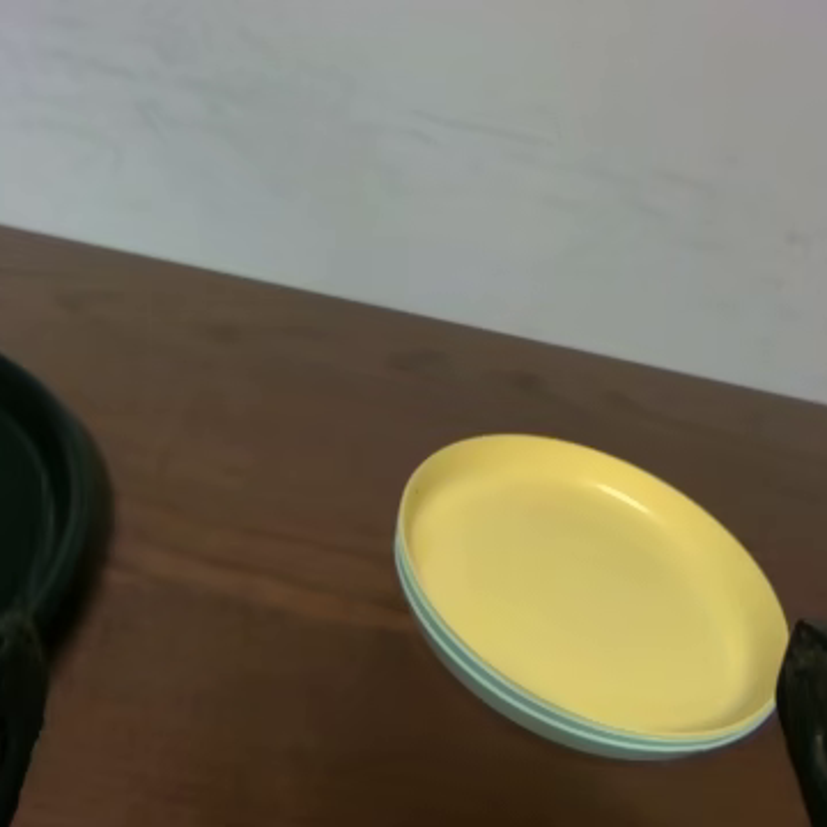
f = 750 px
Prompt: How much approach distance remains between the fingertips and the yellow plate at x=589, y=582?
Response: 22.5cm

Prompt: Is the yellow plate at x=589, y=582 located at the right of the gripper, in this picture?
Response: yes

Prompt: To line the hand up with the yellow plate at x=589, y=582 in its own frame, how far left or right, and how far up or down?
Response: right 9.0cm; down 15.6cm

